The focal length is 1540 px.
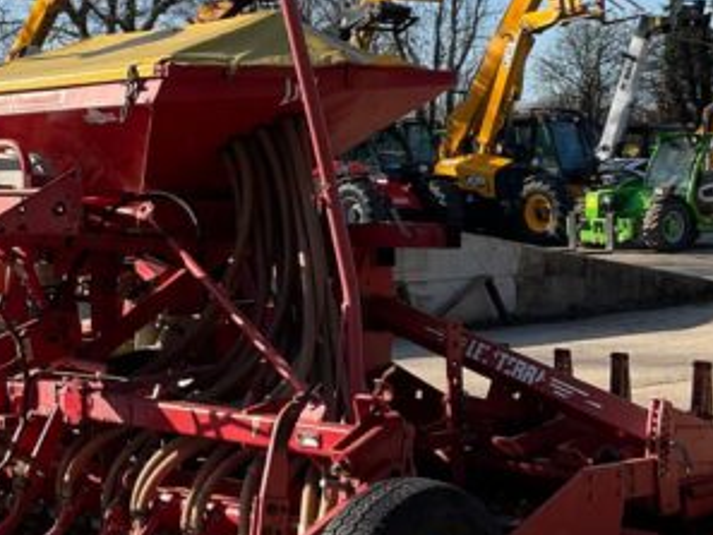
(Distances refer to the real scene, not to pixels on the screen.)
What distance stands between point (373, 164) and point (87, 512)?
20.0m

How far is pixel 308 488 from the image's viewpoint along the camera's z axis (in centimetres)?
411

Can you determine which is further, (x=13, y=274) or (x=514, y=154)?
(x=514, y=154)

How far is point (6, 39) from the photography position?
34.7m

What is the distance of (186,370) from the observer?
4.83 meters

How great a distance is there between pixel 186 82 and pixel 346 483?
49.5 inches

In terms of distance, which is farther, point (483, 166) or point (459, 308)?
point (483, 166)

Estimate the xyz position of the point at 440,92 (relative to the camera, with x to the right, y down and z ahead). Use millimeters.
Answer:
(260, -548, 4870)

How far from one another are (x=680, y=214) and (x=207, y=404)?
20.9 meters

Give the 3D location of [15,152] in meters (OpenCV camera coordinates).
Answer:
(-1.14, -0.38, 5.06)

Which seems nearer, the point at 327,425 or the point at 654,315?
the point at 327,425

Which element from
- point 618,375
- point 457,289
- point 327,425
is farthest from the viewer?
point 457,289

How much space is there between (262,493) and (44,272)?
177 cm

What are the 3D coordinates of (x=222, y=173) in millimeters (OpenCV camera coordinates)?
(-432, -301, 4954)

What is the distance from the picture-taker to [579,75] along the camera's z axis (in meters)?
50.4

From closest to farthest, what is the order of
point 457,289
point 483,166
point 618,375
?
point 618,375, point 457,289, point 483,166

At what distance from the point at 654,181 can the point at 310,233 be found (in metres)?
21.3

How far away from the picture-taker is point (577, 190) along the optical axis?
90.2ft

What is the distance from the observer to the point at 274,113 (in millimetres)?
4689

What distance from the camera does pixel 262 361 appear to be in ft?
15.5

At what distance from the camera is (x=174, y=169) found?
4.81 m

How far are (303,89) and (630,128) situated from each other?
1112 inches

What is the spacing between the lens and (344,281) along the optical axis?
4.08 m
